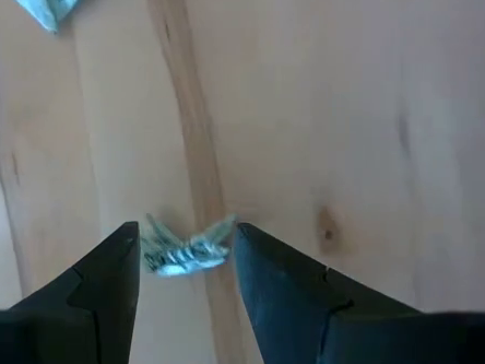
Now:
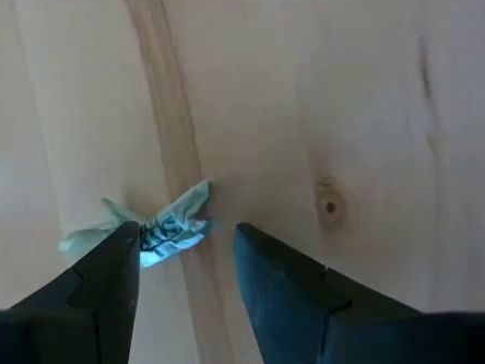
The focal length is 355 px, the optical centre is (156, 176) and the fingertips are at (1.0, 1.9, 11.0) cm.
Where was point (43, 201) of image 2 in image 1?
[89, 216]
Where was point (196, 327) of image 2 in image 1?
[213, 335]
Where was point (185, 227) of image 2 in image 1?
[211, 251]
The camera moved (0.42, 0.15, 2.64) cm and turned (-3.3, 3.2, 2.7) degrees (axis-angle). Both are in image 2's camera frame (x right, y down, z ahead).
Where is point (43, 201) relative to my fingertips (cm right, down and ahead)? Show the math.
Match in image 1: (89, 216)
Lens distortion: small
Without the rotation = (89, 216) rotated by (3.3, -3.2, -2.7) degrees = (70, 199)
Parallax in x = 70 - 43 = 27 px
Pixels from centre = 70 - 156 = -86 px
Depth = (focal length * move right - pixels from centre * move ahead) / parallax = (355 * 0.42 - (-86) * 2.64) / 27 = (149.1 - (-227.04)) / 27 = 376.14 / 27 = 13.9 cm
Right of the camera = (x - centre x) * depth / focal length = (43 - 156) * 13.9 / 355 = -4.4 cm
Down from the camera = (y - centre y) * depth / focal length = (201 - 176) * 13.9 / 355 = 1.0 cm
Offset = (right, down, depth) - fingertips = (-4.4, 1.0, 13.9) - (1.0, 1.9, 11.0) = (-5.4, -0.9, 2.9) cm
Between the fingers? no
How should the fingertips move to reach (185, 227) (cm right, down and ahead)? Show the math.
Match in image 1: (211, 251)
Lens distortion: small
Without the rotation = (211, 251) rotated by (3.3, -3.2, -2.7) degrees = (193, 227)
Parallax in x = 193 - 185 = 8 px, too small to triangulate
Depth by eye: about 10.8 cm
Right of the camera = (x - centre x) * depth / focal length = (185 - 156) * 10.8 / 355 = 0.9 cm
Down from the camera = (y - centre y) * depth / focal length = (227 - 176) * 10.8 / 355 = 1.6 cm
Offset = (right, down, depth) - fingertips = (0.9, 1.6, 10.8) - (1.0, 1.9, 11.0) = (-0.1, -0.3, -0.2) cm
Between the fingers? yes
